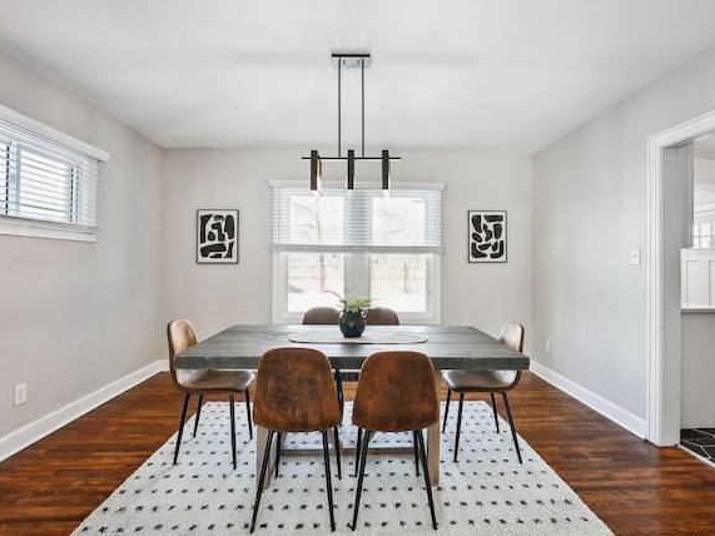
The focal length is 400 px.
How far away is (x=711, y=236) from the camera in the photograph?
561 cm

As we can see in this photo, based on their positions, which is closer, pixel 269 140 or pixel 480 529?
pixel 480 529

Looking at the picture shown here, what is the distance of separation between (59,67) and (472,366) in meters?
3.25

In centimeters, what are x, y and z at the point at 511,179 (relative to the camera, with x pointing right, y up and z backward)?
(178, 102, -459)

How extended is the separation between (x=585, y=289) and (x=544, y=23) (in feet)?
7.61

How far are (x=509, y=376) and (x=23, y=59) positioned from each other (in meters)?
3.72

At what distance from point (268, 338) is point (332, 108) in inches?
78.1

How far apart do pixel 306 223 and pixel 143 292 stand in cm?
181

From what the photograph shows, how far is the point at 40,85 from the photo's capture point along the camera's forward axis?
2.84m

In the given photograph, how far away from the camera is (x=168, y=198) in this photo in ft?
14.8

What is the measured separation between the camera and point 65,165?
3151 mm

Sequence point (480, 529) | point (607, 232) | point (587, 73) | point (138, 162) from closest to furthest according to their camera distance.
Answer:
point (480, 529), point (587, 73), point (607, 232), point (138, 162)

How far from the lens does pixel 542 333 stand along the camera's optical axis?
4.35 m

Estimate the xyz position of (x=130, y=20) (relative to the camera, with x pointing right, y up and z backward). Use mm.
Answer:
(-1221, 1335, -2203)

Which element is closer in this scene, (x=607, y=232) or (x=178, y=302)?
(x=607, y=232)

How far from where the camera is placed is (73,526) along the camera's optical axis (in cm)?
187

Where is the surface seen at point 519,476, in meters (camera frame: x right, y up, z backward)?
(0.92, -1.18, -2.25)

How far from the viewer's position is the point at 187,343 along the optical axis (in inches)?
104

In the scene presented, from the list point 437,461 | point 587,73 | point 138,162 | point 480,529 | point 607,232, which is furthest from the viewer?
point 138,162

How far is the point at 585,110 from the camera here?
10.8ft

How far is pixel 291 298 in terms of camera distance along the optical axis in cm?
451

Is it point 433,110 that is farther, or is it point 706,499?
point 433,110

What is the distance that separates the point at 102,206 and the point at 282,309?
1.95 meters
